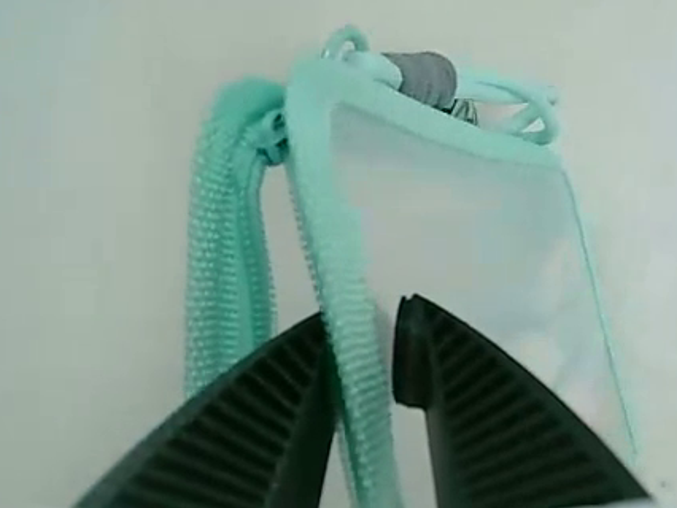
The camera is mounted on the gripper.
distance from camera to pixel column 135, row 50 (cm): 39
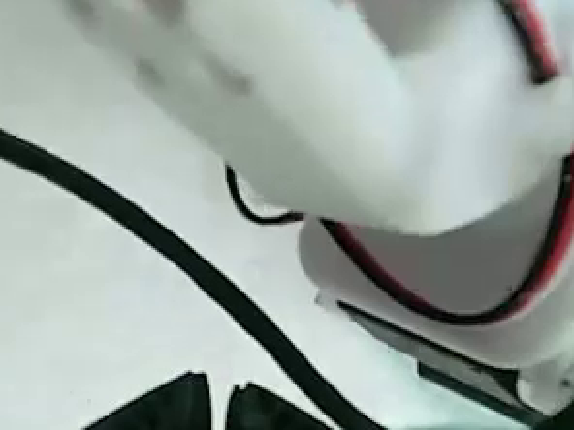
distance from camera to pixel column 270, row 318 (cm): 33
